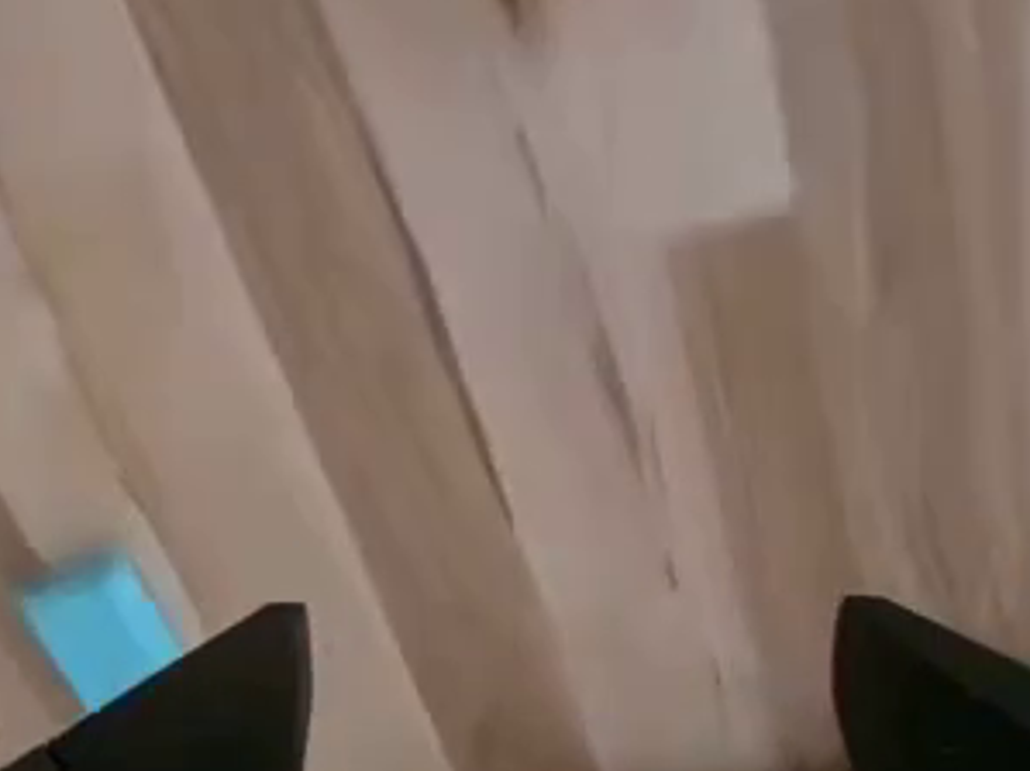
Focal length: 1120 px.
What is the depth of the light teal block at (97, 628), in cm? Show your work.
True size ≈ 3.5 cm
Endpoints: (50, 656), (149, 599)
Apparent size = √((149 - 50)² + (656 - 599)²) = 114 px
Depth = focal length · true size / apparent size = 1120 · 3.5 / 114 = 34.4 cm
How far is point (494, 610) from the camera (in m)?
0.325
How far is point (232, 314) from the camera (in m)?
0.280
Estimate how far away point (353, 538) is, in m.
0.313
